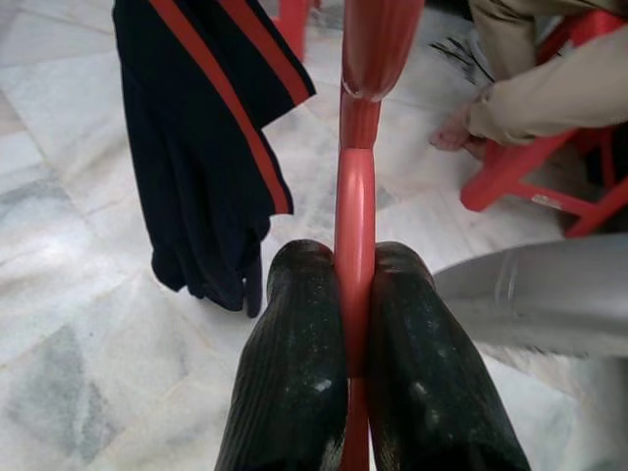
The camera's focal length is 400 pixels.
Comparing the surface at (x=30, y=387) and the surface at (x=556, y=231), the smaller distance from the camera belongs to the surface at (x=30, y=387).
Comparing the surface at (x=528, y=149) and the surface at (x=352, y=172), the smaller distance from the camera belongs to the surface at (x=352, y=172).
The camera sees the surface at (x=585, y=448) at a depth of 81.2 centimetres.
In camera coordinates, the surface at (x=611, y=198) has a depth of 92.2 centimetres.
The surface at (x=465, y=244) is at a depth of 96.8 centimetres.
